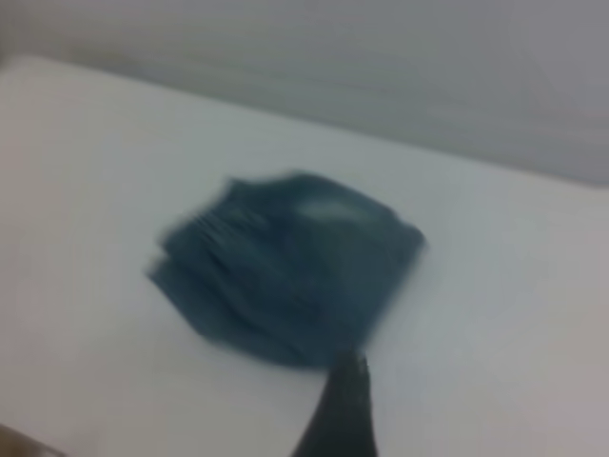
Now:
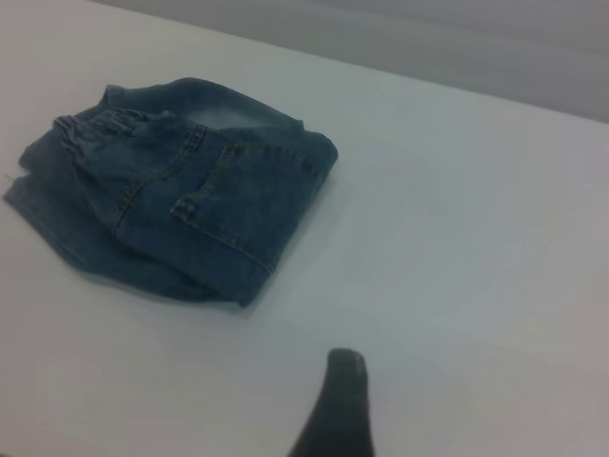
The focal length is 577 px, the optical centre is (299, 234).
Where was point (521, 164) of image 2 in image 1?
[605, 246]
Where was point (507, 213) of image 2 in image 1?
[590, 295]
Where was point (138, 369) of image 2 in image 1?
[257, 427]
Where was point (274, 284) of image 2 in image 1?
[371, 356]
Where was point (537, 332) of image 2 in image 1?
out of view
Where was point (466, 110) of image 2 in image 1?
[551, 192]
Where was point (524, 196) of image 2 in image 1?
[607, 279]
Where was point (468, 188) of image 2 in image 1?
[552, 270]
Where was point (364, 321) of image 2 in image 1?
[453, 395]
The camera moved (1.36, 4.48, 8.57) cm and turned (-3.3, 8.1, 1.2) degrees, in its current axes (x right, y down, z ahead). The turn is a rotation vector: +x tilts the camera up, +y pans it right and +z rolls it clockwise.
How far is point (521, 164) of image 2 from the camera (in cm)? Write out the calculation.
In image 1: (605, 246)
Lens distortion: small
Corrected for the turn = (605, 246) rotated by (3.3, -8.1, -1.2) degrees = (507, 208)
Disparity in y = 208 − 164 = 44 px
Pixels from centre = 208 − 234 = -26 px
Depth = (focal length × move down − pixels from centre × move ahead) / disparity = (577 × 4.48 − (-26) × 8.57) / 44 = (2584.96 − (-222.82)) / 44 = 2807.78 / 44 = 63.8 cm
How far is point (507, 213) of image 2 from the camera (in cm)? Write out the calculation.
In image 1: (590, 295)
Lens distortion: small
Corrected for the turn = (590, 295) rotated by (3.3, -8.1, -1.2) degrees = (494, 254)
Disparity in y = 254 − 213 = 41 px
Pixels from centre = 254 − 234 = 20 px
Depth = (focal length × move down − pixels from centre × move ahead) / disparity = (577 × 4.48 − 20 × 8.57) / 41 = (2584.96 − 171.4) / 41 = 2413.56 / 41 = 58.9 cm
